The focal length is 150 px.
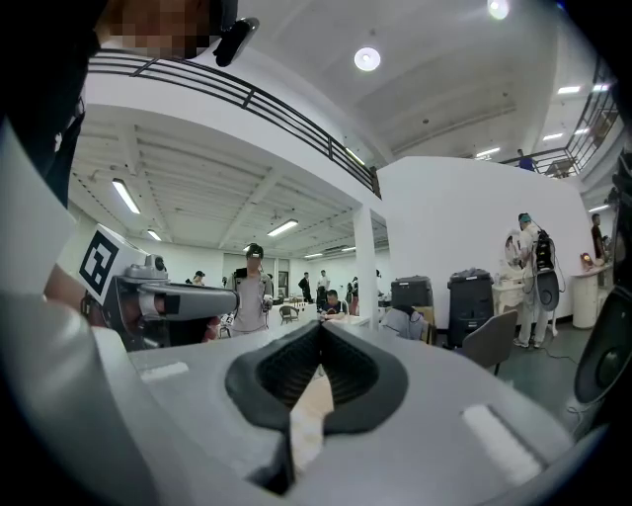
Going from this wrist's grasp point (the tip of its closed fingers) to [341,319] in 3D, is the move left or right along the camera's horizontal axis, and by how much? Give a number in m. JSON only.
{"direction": "right", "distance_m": 0.329}

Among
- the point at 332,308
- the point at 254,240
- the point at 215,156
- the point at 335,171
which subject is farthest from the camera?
the point at 254,240

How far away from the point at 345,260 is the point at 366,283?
12.066ft

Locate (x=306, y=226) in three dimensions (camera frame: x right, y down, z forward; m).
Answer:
(-0.390, -0.620, 4.112)

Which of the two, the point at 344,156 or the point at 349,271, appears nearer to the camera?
the point at 344,156

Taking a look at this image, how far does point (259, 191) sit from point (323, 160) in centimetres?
105.9

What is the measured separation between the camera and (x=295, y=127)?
1.86 m

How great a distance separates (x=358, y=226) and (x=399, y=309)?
145.2 cm

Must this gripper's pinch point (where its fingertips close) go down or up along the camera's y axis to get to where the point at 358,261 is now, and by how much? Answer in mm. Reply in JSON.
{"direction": "down", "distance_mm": 148}

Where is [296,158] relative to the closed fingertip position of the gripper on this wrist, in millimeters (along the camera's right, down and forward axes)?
(-270, -1100, 1456)

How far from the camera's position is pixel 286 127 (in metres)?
1.76

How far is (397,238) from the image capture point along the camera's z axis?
2.80 meters

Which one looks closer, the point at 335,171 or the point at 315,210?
the point at 335,171

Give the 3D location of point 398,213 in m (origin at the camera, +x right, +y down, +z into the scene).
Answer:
(1.600, -0.721, 2.826)

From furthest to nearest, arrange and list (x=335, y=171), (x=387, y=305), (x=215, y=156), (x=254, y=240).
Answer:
1. (x=254, y=240)
2. (x=387, y=305)
3. (x=335, y=171)
4. (x=215, y=156)

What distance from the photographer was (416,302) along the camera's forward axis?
1.79m

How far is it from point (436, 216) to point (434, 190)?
0.54 metres

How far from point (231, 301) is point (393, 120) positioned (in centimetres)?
627.9

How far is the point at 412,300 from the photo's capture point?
1827 millimetres

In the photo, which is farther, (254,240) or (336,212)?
(254,240)

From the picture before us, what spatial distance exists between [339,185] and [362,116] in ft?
13.29

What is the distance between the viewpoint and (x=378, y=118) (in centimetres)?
383.2

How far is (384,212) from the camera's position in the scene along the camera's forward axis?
9.984 feet

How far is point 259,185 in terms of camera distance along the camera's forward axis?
2142mm

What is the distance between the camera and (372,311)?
6.805 feet

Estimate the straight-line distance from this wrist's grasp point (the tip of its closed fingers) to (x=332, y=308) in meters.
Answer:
2.56

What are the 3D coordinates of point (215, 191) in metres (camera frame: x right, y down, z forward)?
(-1.795, -0.989, 2.154)
